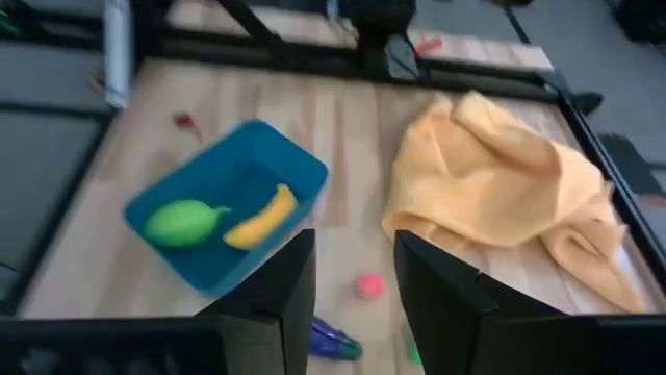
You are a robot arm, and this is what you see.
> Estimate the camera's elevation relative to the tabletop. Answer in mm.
Roughly 366 mm
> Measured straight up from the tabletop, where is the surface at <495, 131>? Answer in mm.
Roughly 43 mm
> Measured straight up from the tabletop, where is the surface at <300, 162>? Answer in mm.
Roughly 49 mm
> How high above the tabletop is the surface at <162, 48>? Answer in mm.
Roughly 15 mm
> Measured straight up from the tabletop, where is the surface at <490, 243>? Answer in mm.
Roughly 19 mm
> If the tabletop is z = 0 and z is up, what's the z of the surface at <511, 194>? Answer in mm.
Roughly 32 mm
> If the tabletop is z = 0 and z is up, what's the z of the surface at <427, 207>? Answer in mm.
Roughly 32 mm
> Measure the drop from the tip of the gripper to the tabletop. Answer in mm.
Roughly 268 mm
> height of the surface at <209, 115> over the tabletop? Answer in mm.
Roughly 0 mm
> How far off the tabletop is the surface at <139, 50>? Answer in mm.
Roughly 15 mm
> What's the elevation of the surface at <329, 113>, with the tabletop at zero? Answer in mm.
Roughly 0 mm
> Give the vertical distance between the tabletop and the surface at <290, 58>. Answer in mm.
Roughly 26 mm
